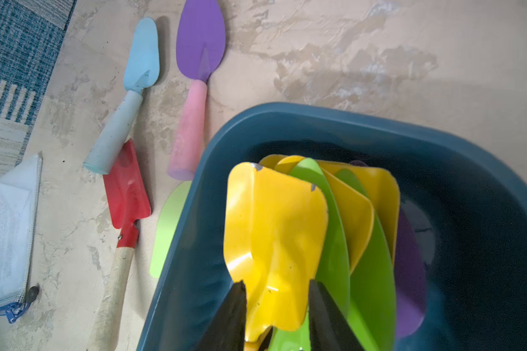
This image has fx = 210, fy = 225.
Tool tip moves 1 cm along its heading. Still short of the yellow shovel near <275, 237> afterwards? Write 1 for yes and 0 for no. 1
Tool tip moves 3 cm along its heading. Still short of the storage box near <467, 159> afterwards? Write 1 for yes and 0 for no. 0
State the lateral offset of the storage box near <467, 159> with respect to the gripper tips. A rough figure will do. Answer in a sentence. Centering the tool tip on the storage box near <467, 159> calls for a sideways translation of 7 cm to the right.
